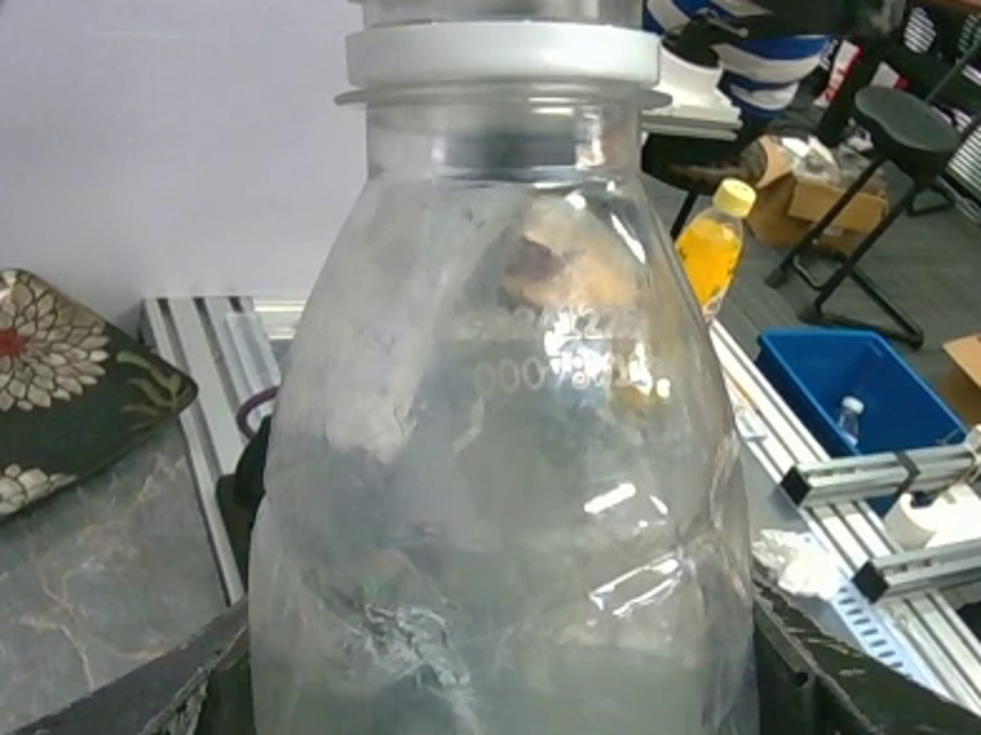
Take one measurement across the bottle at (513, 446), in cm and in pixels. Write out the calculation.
Physical size ≈ 4.7 cm
Opposite edges: (272, 446), (736, 446)
Size in pixels = 736 − 272 = 464 px
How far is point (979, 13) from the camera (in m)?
3.117
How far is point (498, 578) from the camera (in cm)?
8.7
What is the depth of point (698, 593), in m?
0.094
